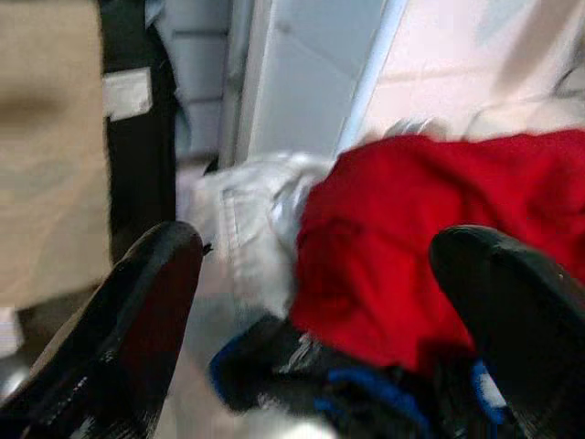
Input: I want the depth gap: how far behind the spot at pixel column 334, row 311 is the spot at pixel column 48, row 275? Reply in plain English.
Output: With the spot at pixel column 334, row 311 set to zero depth, the spot at pixel column 48, row 275 sits at 27.1 cm.
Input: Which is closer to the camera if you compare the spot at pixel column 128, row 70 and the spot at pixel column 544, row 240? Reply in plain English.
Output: Of the two, the spot at pixel column 128, row 70 and the spot at pixel column 544, row 240, the one nearest the camera is the spot at pixel column 544, row 240.
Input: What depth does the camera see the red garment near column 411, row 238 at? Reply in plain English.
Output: Measured from the camera, the red garment near column 411, row 238 is 15.2 cm away.
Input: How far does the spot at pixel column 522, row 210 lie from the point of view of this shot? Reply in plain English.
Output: The spot at pixel column 522, row 210 has a depth from the camera of 14.0 cm.
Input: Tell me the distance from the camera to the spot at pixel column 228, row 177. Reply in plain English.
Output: Seen from the camera, the spot at pixel column 228, row 177 lies at a depth of 25.5 cm.
